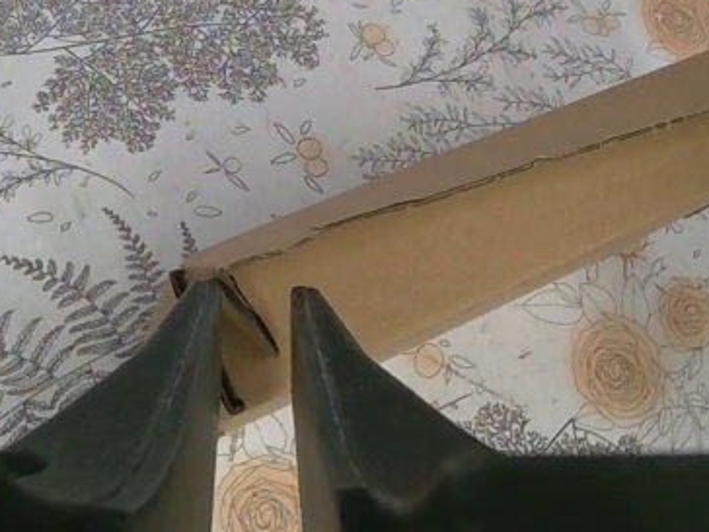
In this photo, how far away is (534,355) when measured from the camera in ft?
1.08

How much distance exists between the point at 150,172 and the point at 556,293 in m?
0.16

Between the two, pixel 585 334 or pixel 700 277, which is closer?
pixel 585 334

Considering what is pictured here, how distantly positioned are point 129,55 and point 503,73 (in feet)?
0.52

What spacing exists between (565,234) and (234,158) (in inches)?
6.23

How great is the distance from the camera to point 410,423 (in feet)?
0.29

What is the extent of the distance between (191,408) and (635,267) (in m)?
0.29

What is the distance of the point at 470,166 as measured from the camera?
0.19m

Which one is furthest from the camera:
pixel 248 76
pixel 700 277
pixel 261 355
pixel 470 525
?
pixel 700 277

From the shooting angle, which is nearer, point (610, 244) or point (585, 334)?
point (610, 244)

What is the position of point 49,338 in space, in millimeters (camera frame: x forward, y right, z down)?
(278, -103, 24)

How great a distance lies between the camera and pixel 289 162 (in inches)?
12.61

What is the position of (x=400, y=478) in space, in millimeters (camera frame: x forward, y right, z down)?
(73, 4, 18)

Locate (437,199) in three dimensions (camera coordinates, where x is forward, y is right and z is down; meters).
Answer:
(0.179, 0.017, -0.014)

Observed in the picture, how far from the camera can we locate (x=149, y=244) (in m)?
0.30

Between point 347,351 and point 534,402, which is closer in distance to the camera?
point 347,351

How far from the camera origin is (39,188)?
0.29 metres

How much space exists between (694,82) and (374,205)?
95 millimetres

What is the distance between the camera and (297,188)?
1.046 feet

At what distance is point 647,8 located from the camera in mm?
394

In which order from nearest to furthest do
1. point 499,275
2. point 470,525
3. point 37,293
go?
point 470,525 < point 499,275 < point 37,293

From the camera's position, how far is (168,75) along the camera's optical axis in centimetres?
31.5
